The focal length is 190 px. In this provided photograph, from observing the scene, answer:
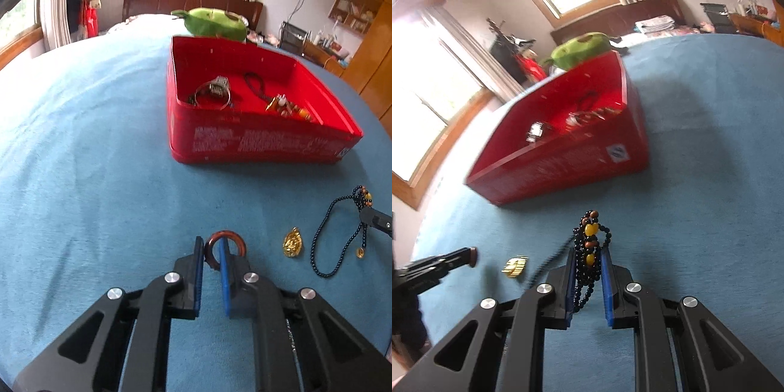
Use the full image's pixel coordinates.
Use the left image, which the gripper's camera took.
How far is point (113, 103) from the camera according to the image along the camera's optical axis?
208mm

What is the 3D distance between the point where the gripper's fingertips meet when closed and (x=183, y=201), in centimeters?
4.8

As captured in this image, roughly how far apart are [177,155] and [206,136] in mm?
36

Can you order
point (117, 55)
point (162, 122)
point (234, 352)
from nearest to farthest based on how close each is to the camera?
point (234, 352) → point (162, 122) → point (117, 55)

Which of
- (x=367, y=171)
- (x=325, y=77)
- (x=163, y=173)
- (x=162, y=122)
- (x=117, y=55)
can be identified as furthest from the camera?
(x=325, y=77)

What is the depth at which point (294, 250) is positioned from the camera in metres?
0.14

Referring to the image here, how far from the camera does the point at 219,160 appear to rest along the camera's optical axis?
175mm

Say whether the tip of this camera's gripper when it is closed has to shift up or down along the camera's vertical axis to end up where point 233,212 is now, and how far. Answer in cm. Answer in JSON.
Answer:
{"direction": "up", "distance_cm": 2.2}

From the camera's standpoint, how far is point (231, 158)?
0.18 meters

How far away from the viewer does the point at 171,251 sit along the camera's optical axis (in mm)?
139

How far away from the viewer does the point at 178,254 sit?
138mm

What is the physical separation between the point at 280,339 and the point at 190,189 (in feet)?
0.45

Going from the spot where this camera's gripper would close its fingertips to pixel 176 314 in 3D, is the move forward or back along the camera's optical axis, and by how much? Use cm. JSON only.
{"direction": "back", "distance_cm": 6.3}

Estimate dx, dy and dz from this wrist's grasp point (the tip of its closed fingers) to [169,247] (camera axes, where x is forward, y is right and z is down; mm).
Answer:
(10, -32, 4)

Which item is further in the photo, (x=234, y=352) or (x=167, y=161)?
(x=167, y=161)

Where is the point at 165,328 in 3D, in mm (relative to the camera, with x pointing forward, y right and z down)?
(56, -12, 49)

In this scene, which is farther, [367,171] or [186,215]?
[367,171]

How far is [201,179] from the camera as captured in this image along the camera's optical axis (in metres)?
0.17

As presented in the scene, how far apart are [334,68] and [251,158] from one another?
2.38 m

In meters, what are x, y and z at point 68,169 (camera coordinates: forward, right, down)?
(0.157, -0.132, -0.028)

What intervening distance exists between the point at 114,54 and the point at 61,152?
0.976 ft

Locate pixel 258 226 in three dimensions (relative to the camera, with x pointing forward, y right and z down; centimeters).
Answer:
(15.7, 5.6, 2.7)

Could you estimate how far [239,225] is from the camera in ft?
0.51

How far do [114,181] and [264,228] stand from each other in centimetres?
14.3

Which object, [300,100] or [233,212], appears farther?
[300,100]

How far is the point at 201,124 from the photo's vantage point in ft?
0.43

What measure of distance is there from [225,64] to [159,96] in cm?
15.4
